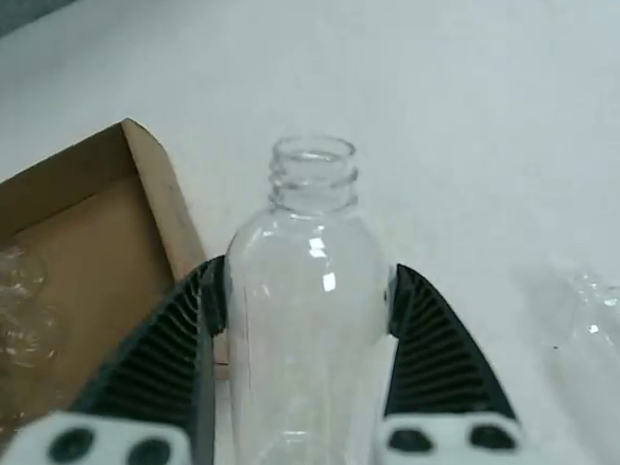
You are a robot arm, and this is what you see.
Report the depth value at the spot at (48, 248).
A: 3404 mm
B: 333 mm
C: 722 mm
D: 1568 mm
B: 333 mm
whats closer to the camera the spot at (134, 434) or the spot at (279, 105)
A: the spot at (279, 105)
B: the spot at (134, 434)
B: the spot at (134, 434)
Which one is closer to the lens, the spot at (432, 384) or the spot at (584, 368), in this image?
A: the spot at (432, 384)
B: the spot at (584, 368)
A: the spot at (432, 384)
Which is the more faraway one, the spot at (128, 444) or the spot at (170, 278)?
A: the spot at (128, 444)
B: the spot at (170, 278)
B: the spot at (170, 278)
